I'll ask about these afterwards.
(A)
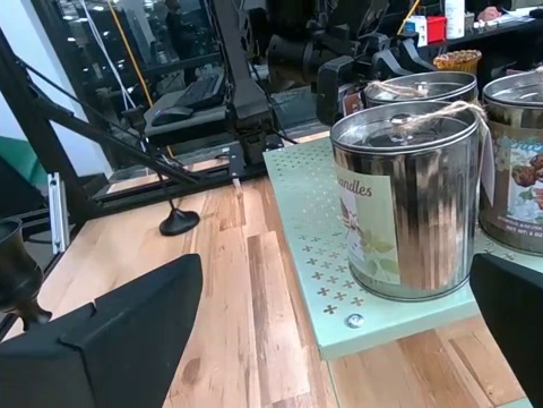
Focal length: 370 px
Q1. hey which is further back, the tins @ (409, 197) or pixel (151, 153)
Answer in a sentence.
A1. Pixel (151, 153), it's more distant.

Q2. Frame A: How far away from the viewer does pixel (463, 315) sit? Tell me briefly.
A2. Close to 19.2 centimeters.

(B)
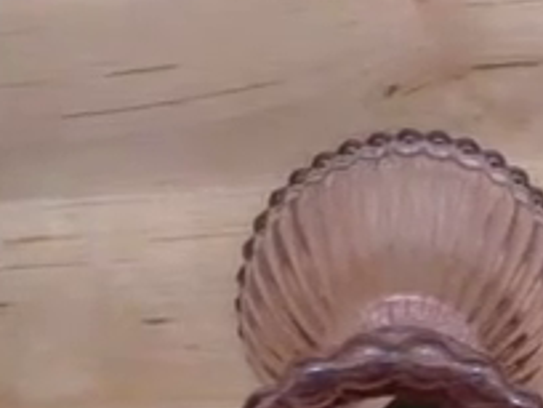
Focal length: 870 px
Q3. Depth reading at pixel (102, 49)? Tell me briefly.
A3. Around 17.5 centimeters.

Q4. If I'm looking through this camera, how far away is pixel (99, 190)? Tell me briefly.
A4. 17.9 centimeters from the camera.

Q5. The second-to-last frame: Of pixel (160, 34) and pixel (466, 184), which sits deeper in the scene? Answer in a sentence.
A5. Pixel (160, 34) is farther.

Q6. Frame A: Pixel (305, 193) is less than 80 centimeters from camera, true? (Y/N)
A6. Y

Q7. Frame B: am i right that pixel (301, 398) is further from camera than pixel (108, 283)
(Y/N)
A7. N

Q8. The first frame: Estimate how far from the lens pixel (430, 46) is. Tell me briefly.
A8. Depth: 240.5 centimeters.

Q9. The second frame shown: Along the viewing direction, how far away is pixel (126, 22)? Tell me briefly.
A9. 17.4 centimeters.

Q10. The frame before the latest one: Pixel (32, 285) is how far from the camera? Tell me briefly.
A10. About 16.0 centimeters.

